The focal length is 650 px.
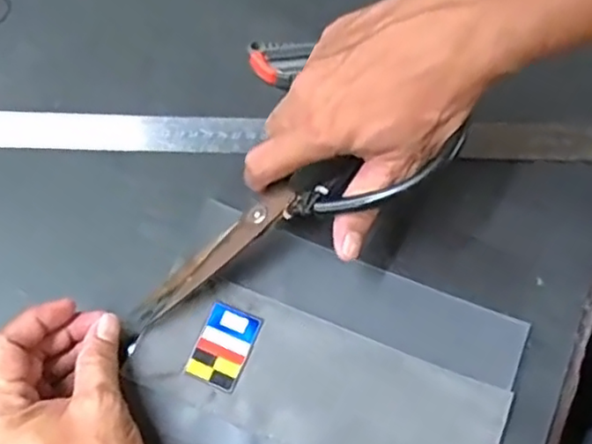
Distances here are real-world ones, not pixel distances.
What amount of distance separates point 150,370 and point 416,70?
22.2 cm

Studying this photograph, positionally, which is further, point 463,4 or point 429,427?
point 429,427

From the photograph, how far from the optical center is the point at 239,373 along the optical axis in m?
0.381

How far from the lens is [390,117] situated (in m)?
0.337

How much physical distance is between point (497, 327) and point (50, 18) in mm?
395

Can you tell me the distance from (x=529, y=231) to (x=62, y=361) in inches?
12.22

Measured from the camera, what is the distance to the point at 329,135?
34.3 centimetres

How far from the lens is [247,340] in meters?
0.390

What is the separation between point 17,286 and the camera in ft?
1.357

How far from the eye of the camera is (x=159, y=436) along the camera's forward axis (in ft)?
1.192

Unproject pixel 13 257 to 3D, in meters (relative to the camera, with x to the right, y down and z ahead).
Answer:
(-0.190, 0.024, 0.422)

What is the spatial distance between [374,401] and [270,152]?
15.9 cm

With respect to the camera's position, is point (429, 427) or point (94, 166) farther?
point (94, 166)

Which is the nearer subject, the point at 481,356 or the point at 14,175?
the point at 481,356

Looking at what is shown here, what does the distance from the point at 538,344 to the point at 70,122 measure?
0.345 meters

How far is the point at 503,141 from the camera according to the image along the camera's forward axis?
1.518 ft

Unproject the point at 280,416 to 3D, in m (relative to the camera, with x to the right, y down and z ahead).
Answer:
(-0.009, 0.115, 0.373)

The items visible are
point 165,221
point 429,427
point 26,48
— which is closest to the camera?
point 429,427

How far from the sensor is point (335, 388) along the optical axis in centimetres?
38.2

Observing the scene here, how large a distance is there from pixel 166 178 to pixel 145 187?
0.016m

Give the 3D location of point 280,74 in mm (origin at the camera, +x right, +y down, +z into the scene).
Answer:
(-12, -103, 467)

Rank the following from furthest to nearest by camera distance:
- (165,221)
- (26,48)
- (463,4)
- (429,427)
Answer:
(26,48) → (165,221) → (429,427) → (463,4)

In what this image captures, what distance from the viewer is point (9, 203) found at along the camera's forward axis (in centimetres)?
43.4
